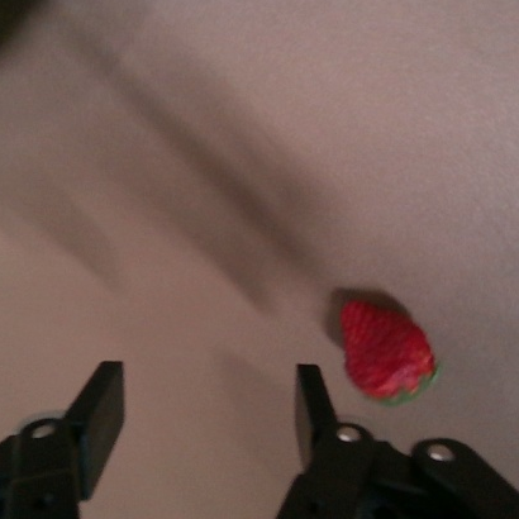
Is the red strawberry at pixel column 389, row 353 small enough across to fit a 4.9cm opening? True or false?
true
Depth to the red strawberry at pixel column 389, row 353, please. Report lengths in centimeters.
roughly 16.5cm
